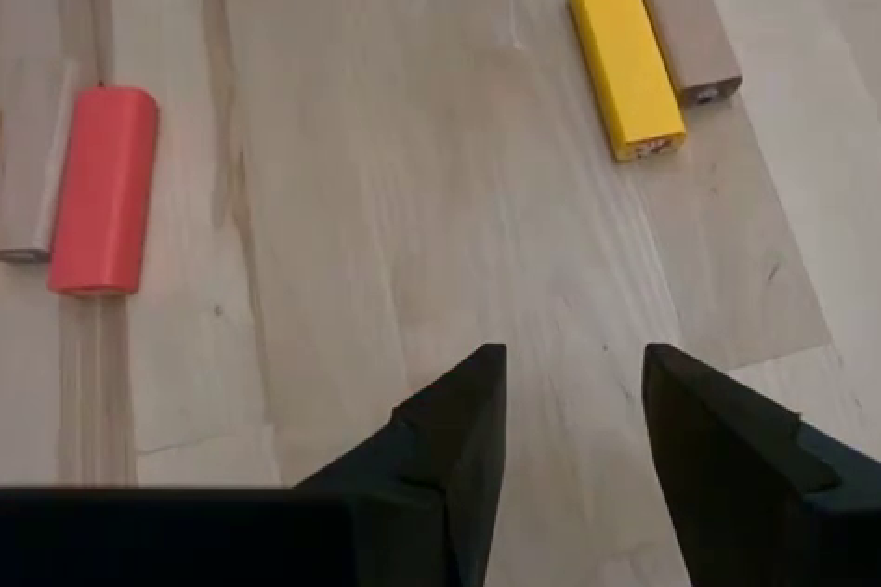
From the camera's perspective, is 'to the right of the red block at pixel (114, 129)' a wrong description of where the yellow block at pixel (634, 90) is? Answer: No.
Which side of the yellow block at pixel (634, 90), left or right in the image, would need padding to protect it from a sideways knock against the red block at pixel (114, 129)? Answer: Left.
